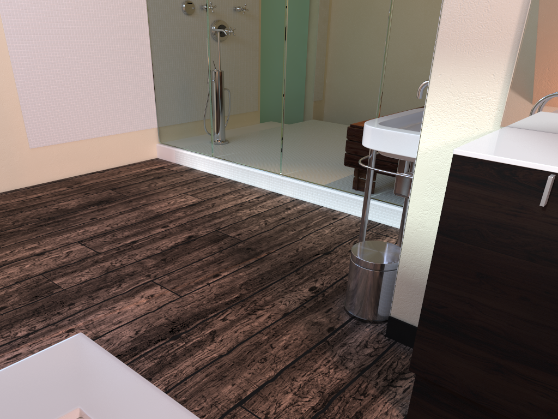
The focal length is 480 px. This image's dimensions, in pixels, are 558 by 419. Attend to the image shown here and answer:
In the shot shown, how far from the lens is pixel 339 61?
2.78 meters

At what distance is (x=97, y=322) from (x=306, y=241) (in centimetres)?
118

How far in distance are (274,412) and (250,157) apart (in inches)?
89.0

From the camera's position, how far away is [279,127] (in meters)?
3.22

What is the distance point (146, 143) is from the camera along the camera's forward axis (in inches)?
159

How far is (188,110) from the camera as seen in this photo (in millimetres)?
3746

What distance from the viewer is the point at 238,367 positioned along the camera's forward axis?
5.56ft

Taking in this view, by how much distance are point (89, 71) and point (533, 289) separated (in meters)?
3.34

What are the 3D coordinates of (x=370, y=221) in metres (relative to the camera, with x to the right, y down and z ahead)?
(0.56, -0.04, 2.94)

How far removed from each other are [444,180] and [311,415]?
840mm

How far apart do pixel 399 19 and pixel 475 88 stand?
1.32 meters

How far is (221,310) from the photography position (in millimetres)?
2013

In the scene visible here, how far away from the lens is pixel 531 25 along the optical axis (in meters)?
1.22

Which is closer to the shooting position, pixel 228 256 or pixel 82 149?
pixel 228 256

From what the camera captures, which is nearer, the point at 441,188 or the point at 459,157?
the point at 459,157

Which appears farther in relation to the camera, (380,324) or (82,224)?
(82,224)

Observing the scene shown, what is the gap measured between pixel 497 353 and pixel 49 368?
100cm

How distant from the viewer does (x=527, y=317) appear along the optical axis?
1098mm

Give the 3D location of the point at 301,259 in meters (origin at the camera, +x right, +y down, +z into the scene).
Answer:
(0.11, 0.16, 2.45)

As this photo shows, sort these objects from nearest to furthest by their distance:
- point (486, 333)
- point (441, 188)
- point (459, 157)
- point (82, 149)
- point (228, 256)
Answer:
point (459, 157)
point (486, 333)
point (441, 188)
point (228, 256)
point (82, 149)

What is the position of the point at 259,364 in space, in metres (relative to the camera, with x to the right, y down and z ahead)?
(-0.07, 0.48, 1.71)

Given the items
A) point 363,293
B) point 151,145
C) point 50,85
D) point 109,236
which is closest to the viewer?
point 363,293

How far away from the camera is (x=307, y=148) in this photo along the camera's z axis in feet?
10.2
